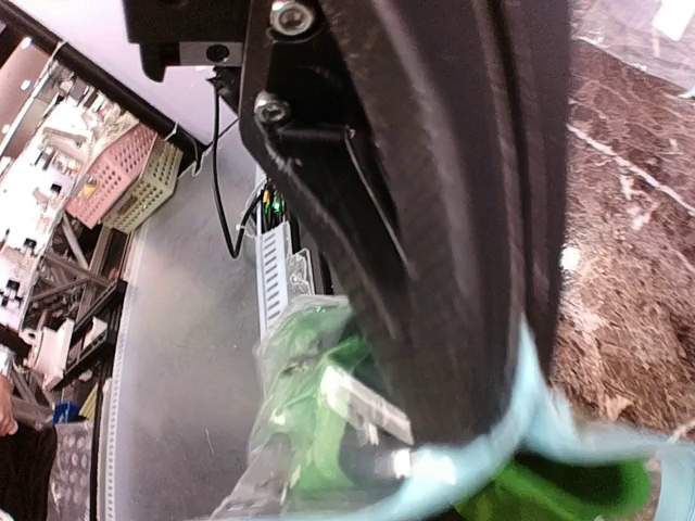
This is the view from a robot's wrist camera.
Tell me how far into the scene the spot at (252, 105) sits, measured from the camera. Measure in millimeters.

It's 68 mm away.

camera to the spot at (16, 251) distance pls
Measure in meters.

I'd say 2.37 m.

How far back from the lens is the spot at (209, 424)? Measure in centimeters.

It's about 34 cm away.

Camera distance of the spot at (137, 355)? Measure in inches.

Close to 20 in.

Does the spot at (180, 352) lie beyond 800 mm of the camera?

no

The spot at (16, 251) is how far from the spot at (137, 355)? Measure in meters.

I'd say 3.09 m.

